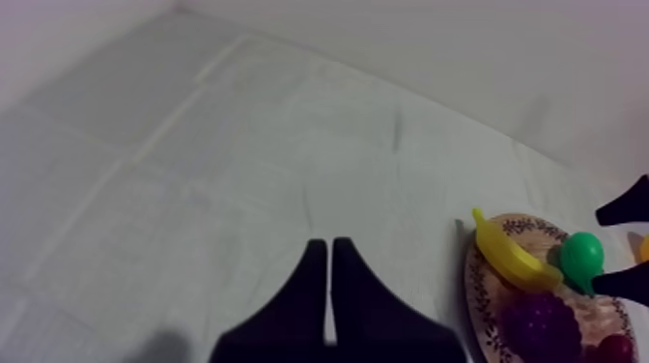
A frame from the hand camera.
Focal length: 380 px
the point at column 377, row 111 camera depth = 22.1 in
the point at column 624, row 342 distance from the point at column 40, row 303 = 22.2 in
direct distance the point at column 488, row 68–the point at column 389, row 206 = 14.0 in
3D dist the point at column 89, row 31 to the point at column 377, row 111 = 18.6 in
